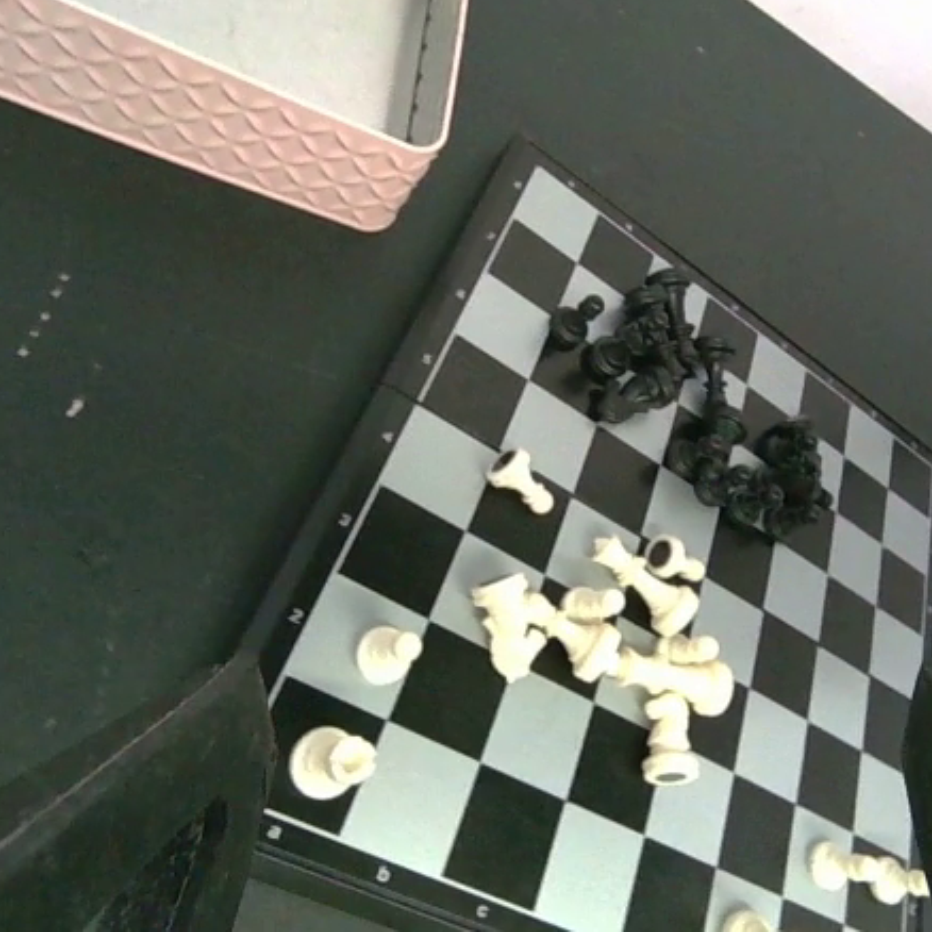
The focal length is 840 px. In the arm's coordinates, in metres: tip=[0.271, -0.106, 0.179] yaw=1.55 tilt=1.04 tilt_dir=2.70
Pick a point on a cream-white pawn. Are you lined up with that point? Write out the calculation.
Cream-white pawn: pixel (330, 760)
Spot straight below the gripper: (235, 781)
Error right in the picture: about 0.013 m
Error up in the picture: about 0.004 m
Picture right, in the arm's axes = (cos(yaw), sin(yaw)) = (cos(1.55), sin(1.55)) = (0.021, 1.000)
Picture up, in the arm's axes = (-sin(yaw), cos(yaw)) = (-1.000, 0.021)
Move = error right * picture right + error up * picture up = 0.013 * (0.021, 1.000) + 0.004 * (-1.000, 0.021) = (-0.004, 0.013) m
Goal = tip + move = (0.271, -0.106) + (-0.004, 0.013) = (0.267, -0.093) m
Distance to move = sqrt((-0.004)^2 + 0.013^2) = 0.014 m
Lined up (within 0.02 m)? 0.014 < 0.02, so yes
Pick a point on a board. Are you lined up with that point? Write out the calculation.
Board: pixel (505, 813)
Spot straight below the gripper: (235, 781)
Error right in the picture: about 0.074 m
Error up in the picture: about -0.006 m
Picture right, in the arm's axes = (cos(yaw), sin(yaw)) = (cos(1.55), sin(1.55)) = (0.021, 1.000)
Picture up, in the arm's axes = (-sin(yaw), cos(yaw)) = (-1.000, 0.021)
Move = error right * picture right + error up * picture up = 0.074 * (0.021, 1.000) + (-0.006) * (-1.000, 0.021) = (0.008, 0.074) m
Goal = tip + move = (0.271, -0.106) + (0.008, 0.074) = (0.279, -0.032) m
Distance to move = sqrt(0.008^2 + 0.074^2) = 0.074 m
Lined up (within 0.02 m)? 0.074 >= 0.02, so no
